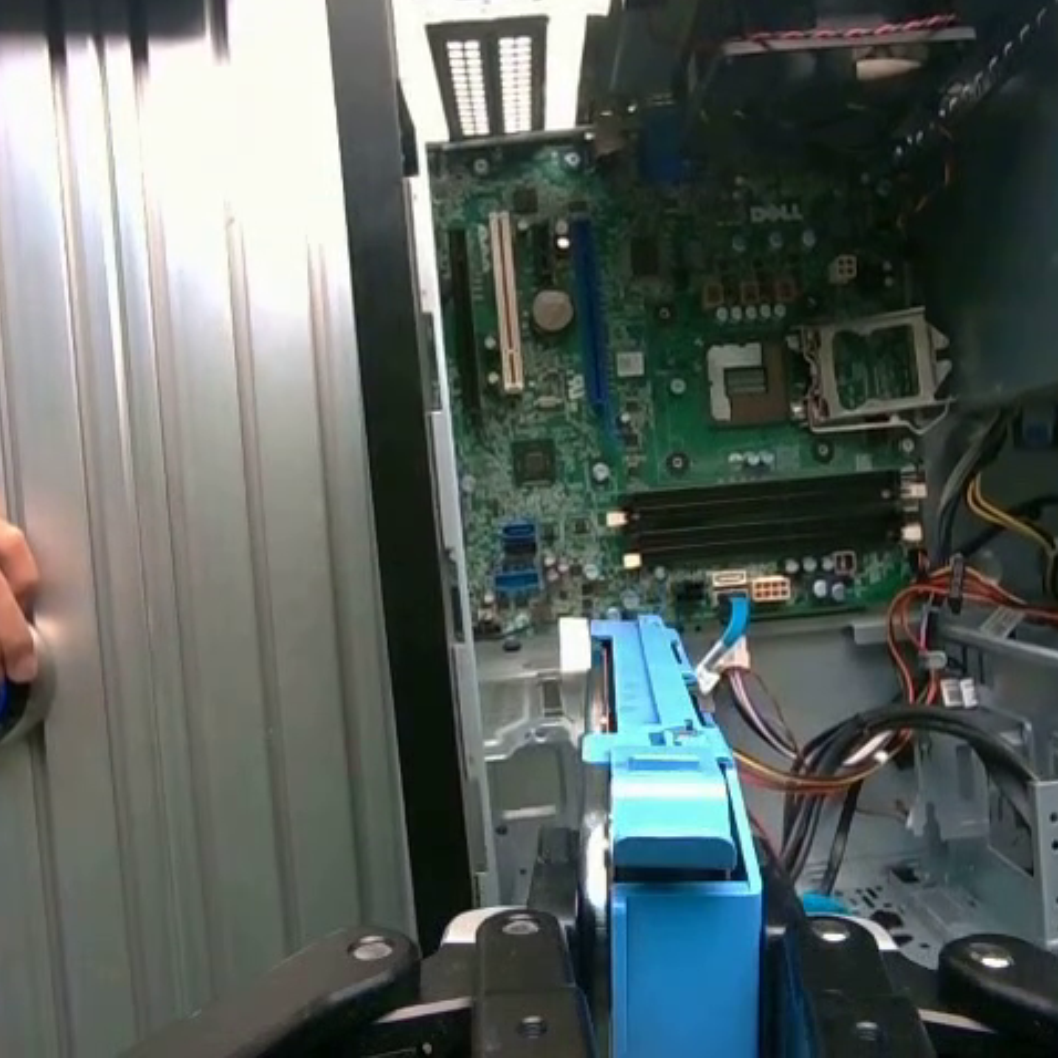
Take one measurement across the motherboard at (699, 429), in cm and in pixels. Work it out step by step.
Real size ≈ 21.6 cm
Endpoints: (682, 183), (713, 614)
Size in the image = √((713 − 682)² + (614 − 183)²) = 432 px
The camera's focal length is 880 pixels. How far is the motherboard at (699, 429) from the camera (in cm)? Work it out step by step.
Distance from the camera = focal length × real size / size in the image = 880 × 21.6 / 432 = 44.0 cm
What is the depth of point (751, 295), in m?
0.436
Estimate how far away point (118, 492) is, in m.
0.441
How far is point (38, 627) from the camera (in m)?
0.440
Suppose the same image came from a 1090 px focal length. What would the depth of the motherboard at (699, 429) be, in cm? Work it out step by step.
Distance from the camera = focal length × real size / size in the image = 1090 × 21.6 / 432 = 54.5 cm
